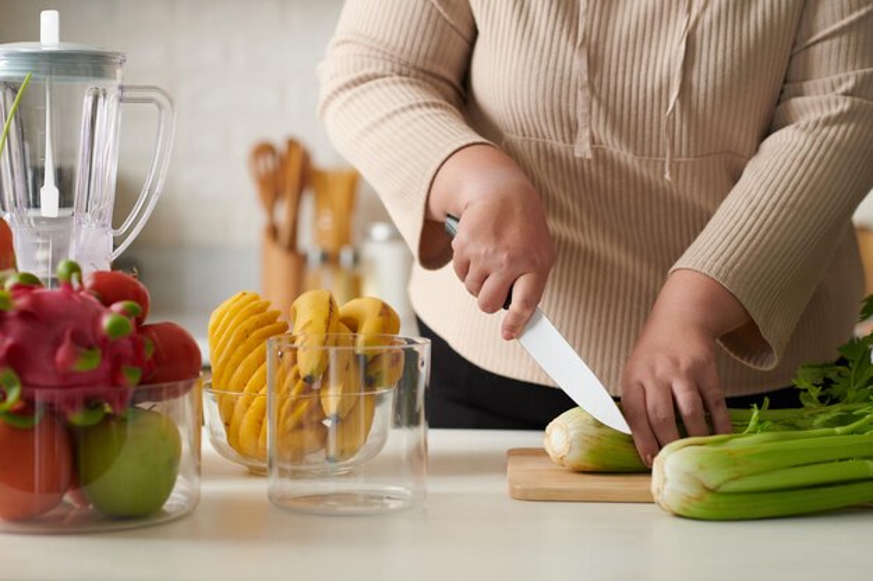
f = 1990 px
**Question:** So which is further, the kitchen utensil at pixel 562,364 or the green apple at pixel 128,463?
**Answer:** the kitchen utensil

